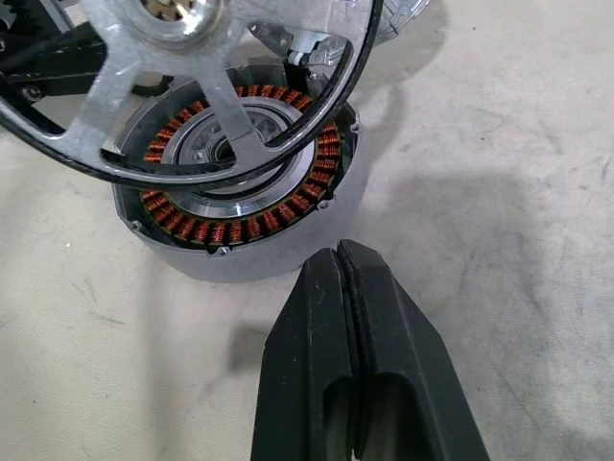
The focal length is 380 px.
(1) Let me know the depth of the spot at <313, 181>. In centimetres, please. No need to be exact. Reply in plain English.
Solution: It's about 13 cm away.
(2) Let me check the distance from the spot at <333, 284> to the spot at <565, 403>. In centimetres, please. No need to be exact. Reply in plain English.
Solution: approx 8 cm
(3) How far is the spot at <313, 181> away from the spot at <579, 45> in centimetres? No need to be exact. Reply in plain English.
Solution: Estimated: 15 cm.
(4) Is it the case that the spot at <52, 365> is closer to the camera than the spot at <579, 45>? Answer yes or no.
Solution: Yes
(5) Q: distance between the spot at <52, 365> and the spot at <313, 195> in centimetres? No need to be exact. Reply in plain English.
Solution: It comes to 11 cm.
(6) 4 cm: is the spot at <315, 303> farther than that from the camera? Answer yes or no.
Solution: Yes
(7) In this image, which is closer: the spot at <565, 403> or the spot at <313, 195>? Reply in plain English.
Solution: That's the spot at <565, 403>.
